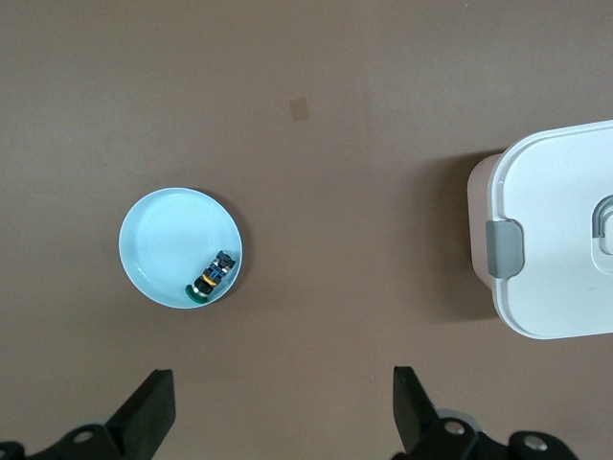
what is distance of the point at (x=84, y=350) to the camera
23.9 inches.
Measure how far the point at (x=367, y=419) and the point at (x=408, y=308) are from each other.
8.1 inches.
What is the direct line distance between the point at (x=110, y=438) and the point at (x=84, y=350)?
23.9 inches.
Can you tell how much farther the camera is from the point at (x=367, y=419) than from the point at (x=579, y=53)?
4.1 inches.
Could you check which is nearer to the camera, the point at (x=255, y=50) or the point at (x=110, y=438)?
The point at (x=110, y=438).
